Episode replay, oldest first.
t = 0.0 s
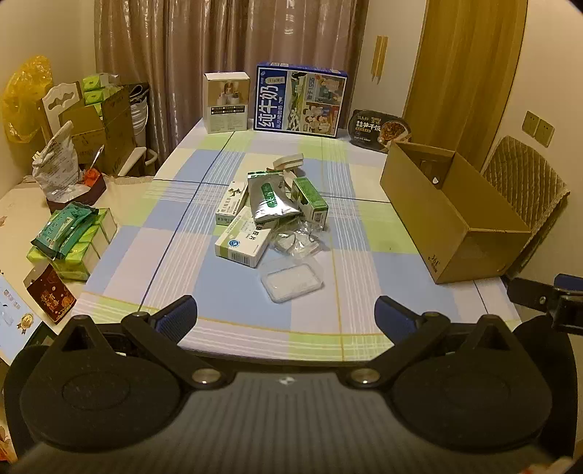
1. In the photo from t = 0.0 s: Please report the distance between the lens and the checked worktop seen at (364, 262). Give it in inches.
18.4 in.
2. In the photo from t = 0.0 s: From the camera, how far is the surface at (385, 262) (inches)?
18.6 in.
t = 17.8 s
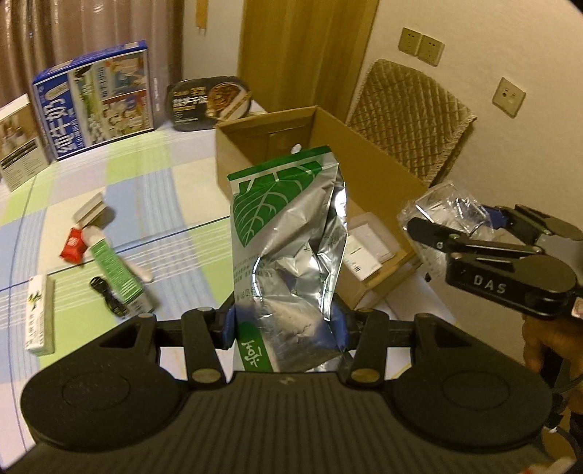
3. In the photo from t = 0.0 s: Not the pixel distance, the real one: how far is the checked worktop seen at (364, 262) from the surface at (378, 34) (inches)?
49.7 in.
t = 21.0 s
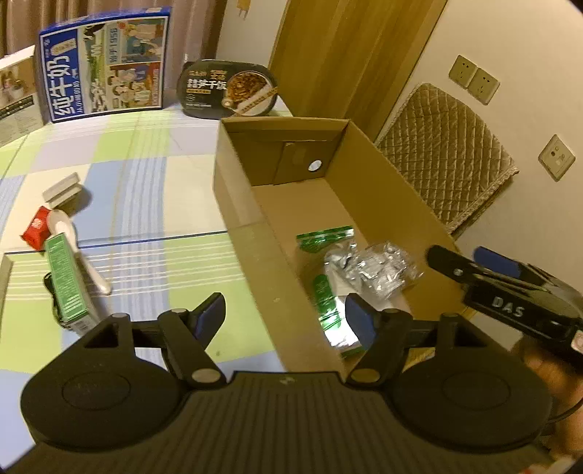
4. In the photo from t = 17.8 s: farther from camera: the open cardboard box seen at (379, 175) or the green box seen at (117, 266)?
The open cardboard box.
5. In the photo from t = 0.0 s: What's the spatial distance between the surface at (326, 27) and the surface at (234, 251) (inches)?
61.9 in.
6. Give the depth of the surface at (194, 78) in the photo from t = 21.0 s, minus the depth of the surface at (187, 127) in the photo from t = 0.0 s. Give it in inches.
-49.4 in.
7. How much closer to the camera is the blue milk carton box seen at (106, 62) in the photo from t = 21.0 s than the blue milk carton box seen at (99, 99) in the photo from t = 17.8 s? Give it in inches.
3.1 in.
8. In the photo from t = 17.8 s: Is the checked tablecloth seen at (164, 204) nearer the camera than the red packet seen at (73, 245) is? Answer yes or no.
No.
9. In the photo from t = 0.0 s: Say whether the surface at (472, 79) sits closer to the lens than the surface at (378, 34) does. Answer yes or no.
Yes.
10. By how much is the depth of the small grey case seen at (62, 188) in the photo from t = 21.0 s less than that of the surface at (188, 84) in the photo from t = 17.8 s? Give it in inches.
10.3 in.
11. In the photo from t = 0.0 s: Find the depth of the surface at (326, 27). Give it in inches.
51.2 in.
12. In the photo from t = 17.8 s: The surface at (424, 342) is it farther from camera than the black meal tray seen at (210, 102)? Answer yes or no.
No.
